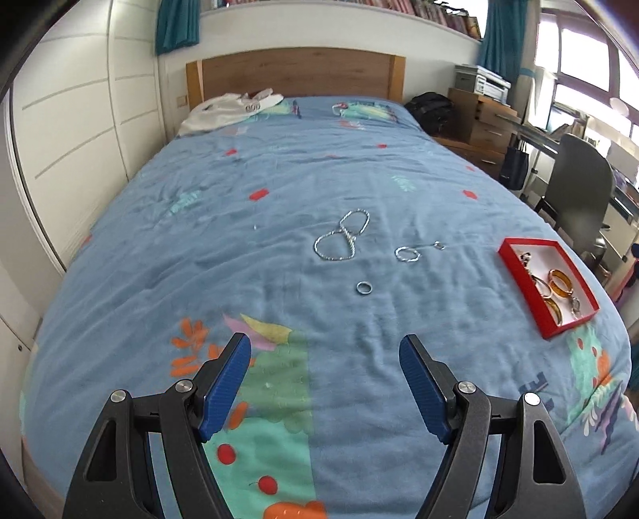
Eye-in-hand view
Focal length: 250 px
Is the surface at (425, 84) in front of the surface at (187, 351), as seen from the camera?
no
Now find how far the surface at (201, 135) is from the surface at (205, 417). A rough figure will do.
1279 millimeters
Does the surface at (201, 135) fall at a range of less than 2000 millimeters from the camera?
yes
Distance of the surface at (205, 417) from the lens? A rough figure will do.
61 millimeters
